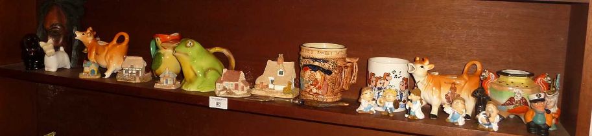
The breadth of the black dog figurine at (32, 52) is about five centimetres.
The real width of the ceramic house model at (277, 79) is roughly nine centimetres.
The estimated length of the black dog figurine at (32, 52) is eight centimetres.
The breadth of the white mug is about eight centimetres.
